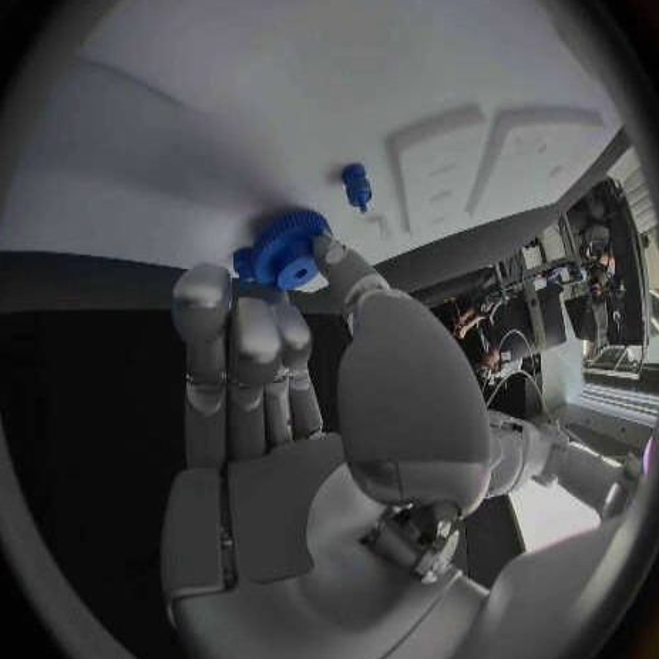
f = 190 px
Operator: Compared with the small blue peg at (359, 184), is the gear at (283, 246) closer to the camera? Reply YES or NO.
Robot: NO
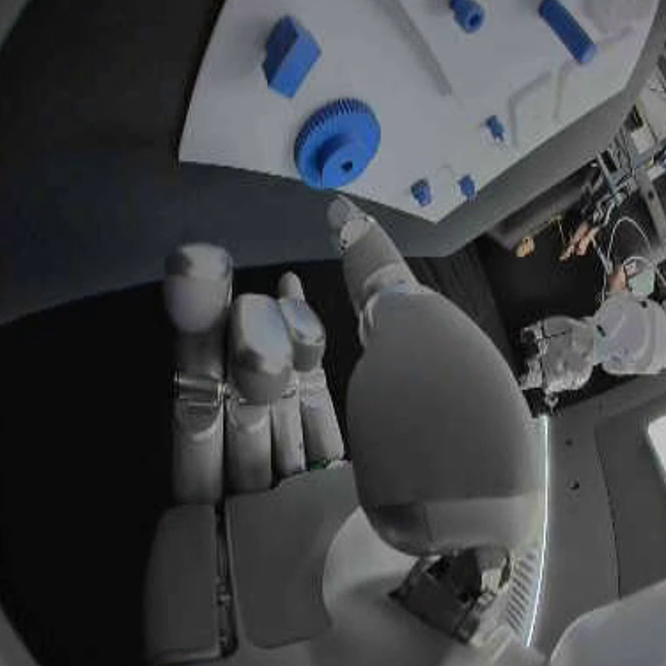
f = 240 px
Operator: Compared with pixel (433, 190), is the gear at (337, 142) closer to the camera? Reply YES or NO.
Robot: YES
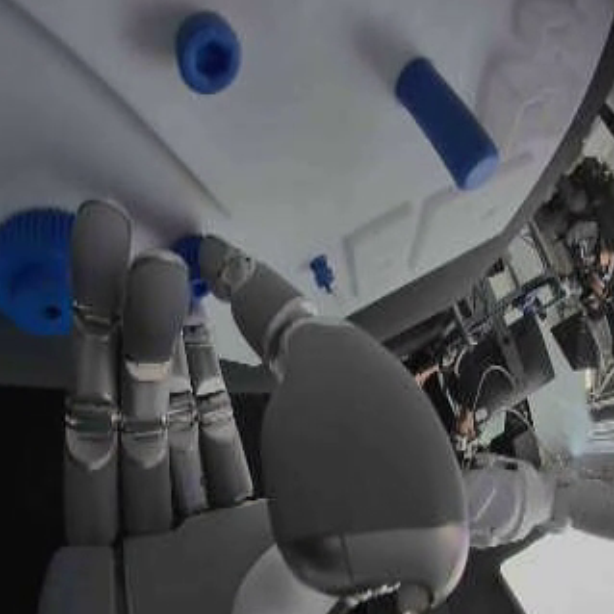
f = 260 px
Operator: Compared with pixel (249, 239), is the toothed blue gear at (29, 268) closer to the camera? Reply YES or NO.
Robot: YES
